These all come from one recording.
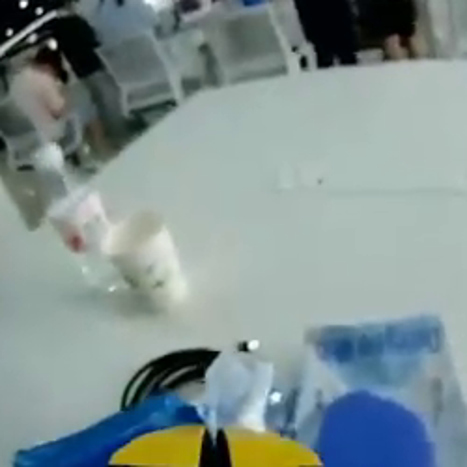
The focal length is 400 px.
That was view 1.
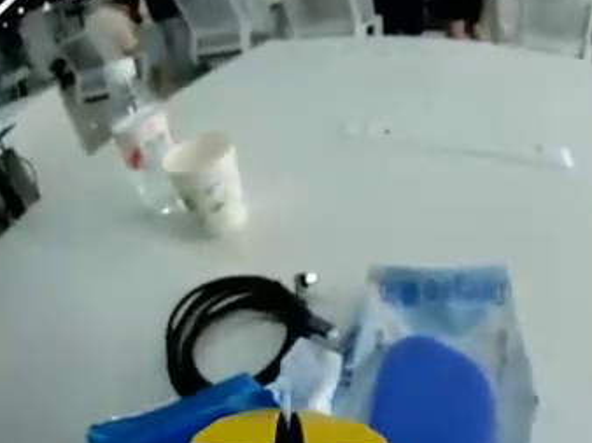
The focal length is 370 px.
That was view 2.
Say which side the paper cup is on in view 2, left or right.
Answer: Left
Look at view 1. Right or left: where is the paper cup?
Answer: Left
